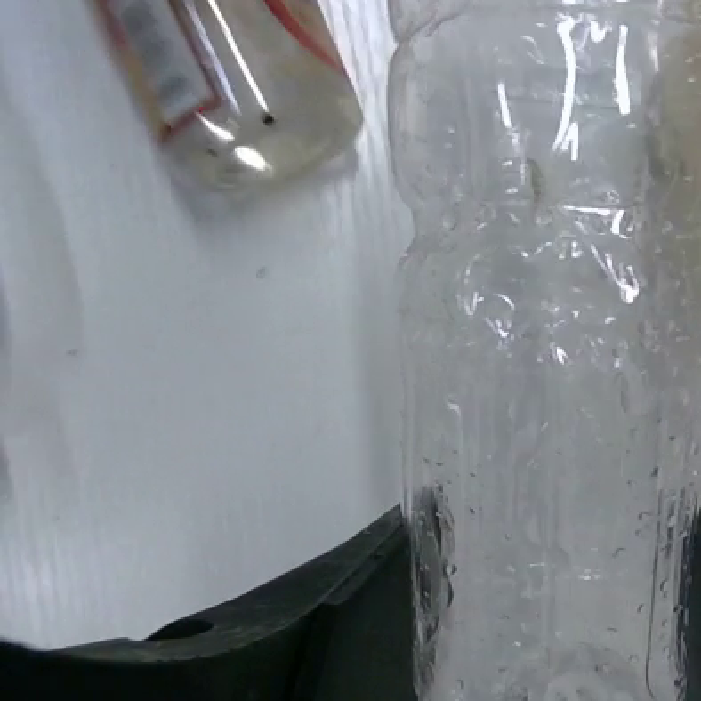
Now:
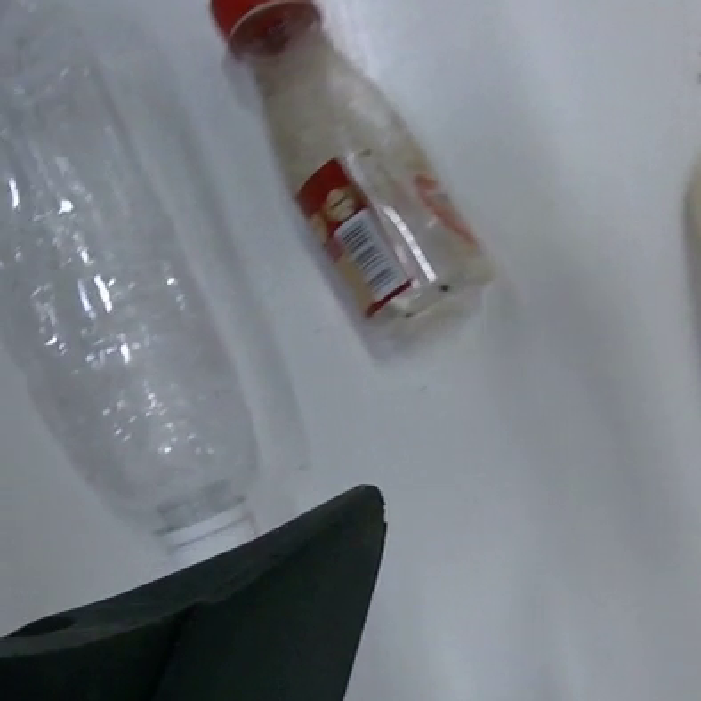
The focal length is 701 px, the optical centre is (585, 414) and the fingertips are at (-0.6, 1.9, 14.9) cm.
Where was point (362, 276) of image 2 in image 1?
[147, 79]
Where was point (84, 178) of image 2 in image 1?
out of view
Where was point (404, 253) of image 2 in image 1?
[211, 54]
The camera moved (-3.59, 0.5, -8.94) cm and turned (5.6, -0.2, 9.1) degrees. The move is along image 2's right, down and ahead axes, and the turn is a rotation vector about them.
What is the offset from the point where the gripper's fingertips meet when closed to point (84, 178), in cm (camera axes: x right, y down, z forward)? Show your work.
Match in image 1: out of view, so can't triangulate
Depth by eye ≈ 27.7 cm
Right of the camera ≈ -20.1 cm
Down from the camera ≈ -9.5 cm
From the fingertips = (right, down, depth) - fingertips = (-20.1, -9.5, 27.7) - (-0.6, 1.9, 14.9) = (-19.5, -11.4, 12.8) cm
Between the fingers? no
